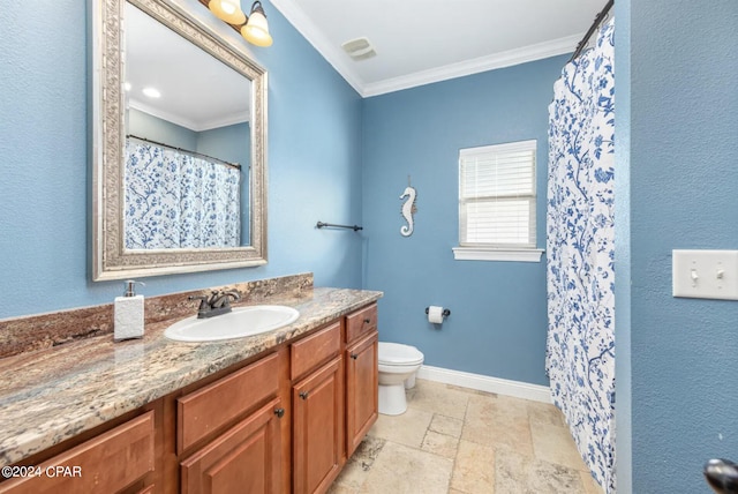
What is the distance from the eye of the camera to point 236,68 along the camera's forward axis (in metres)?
1.52

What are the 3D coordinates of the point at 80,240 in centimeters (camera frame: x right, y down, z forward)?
(-94, -2, 96)

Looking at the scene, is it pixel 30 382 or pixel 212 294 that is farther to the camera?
pixel 212 294

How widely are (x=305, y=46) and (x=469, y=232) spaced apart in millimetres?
1854

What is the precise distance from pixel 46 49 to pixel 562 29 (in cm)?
274

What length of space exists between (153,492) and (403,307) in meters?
2.21

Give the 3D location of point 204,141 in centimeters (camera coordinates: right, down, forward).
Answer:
(-78, -50, 140)

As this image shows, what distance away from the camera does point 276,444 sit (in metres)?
1.01

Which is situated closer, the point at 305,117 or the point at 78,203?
the point at 78,203

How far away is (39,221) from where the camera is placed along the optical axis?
88cm

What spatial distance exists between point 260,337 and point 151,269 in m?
0.56

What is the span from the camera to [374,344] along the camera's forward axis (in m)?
1.78

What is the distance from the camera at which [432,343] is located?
8.57 feet

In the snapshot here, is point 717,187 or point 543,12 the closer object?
point 717,187

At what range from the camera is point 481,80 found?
2.43 m

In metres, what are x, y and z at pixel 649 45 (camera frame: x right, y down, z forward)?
(0.72, -0.51, 0.76)

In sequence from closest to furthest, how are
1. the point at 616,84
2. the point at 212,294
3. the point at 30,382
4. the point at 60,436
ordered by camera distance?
the point at 60,436 → the point at 30,382 → the point at 616,84 → the point at 212,294

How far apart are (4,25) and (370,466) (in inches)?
86.5

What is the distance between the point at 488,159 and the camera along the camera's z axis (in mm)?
2438

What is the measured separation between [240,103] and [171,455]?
1521 mm

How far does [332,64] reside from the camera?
2.34m

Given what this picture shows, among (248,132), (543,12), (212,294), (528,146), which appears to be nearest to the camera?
(212,294)

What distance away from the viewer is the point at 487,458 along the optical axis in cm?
165
